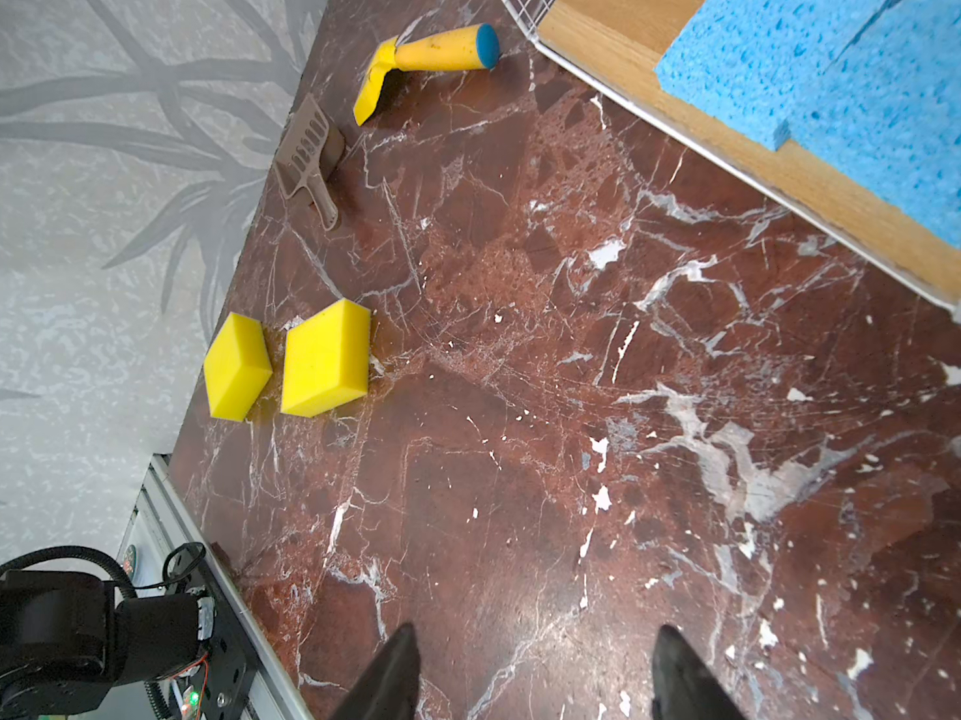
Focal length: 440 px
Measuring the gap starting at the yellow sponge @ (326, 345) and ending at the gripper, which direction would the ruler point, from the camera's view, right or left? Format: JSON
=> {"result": "right"}
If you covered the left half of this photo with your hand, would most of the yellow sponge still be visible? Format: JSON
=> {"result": "no"}
